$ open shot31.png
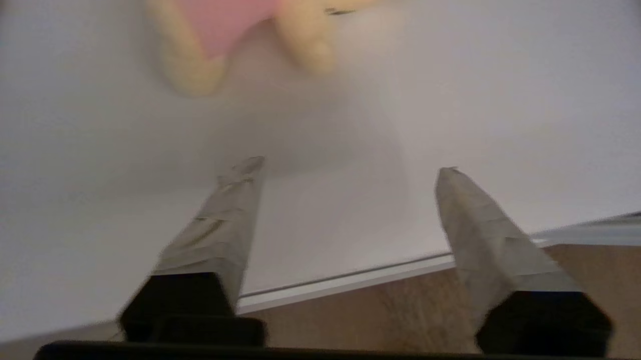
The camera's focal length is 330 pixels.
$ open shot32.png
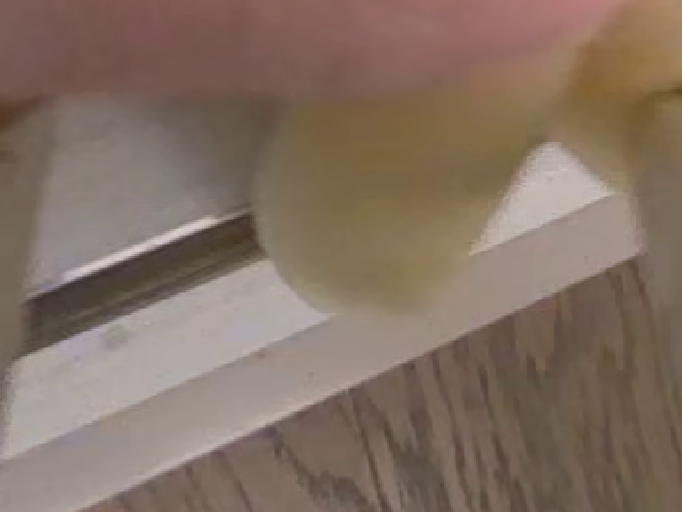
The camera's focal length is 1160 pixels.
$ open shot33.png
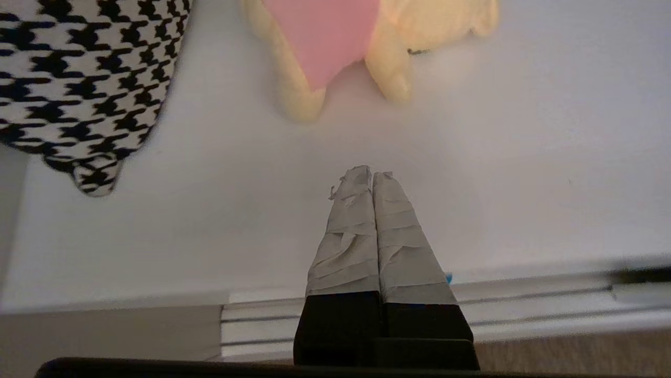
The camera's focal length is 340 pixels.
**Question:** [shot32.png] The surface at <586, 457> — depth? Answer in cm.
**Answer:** From the lens, the surface at <586, 457> is about 27.8 centimetres away.

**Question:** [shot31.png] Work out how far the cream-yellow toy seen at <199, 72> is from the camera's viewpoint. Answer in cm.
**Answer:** The cream-yellow toy seen at <199, 72> has a depth from the camera of 18.2 centimetres.

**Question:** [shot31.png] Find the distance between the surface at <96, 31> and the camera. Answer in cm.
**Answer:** From the lens, the surface at <96, 31> is about 17.6 centimetres away.

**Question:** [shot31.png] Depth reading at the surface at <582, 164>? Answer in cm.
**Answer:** From the lens, the surface at <582, 164> is about 24.7 centimetres away.

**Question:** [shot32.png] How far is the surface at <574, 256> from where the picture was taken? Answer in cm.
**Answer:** The surface at <574, 256> is at a depth of 19.9 centimetres.

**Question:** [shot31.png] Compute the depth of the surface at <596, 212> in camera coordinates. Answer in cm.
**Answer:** Looking through the camera, the surface at <596, 212> is about 24.3 centimetres away.

